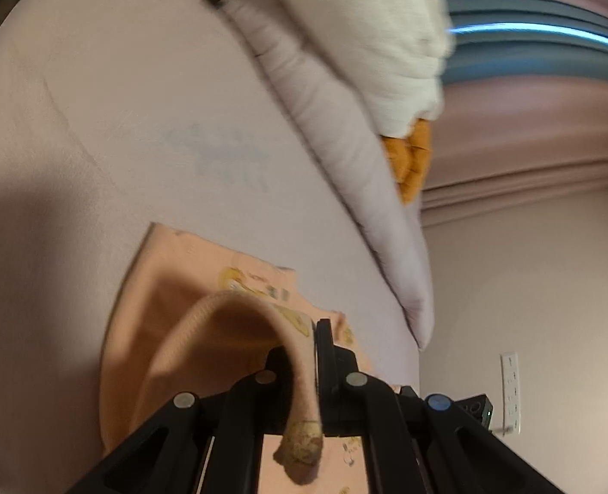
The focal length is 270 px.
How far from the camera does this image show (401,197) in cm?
58.6

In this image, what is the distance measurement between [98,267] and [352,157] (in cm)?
27.7

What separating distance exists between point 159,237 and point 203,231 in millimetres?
33

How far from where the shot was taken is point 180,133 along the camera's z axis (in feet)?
0.46

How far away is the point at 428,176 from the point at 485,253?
0.52m

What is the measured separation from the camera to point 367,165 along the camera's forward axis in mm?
312

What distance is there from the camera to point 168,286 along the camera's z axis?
0.375 feet

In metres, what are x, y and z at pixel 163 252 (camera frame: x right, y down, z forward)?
(-0.069, 0.002, 0.116)

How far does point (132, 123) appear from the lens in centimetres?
10.9

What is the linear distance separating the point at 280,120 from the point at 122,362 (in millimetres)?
255

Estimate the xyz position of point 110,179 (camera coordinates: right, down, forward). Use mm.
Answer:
(-91, -33, 97)

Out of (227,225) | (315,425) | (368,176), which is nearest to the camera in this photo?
(315,425)

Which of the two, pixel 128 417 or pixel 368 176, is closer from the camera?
pixel 128 417

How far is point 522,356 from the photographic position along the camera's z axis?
0.80 m

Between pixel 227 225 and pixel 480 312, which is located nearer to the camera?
pixel 227 225

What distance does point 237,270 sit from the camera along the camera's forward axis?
160 millimetres

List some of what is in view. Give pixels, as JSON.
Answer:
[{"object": "bed", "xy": [101, 107]}]

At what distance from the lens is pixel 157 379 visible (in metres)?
0.09
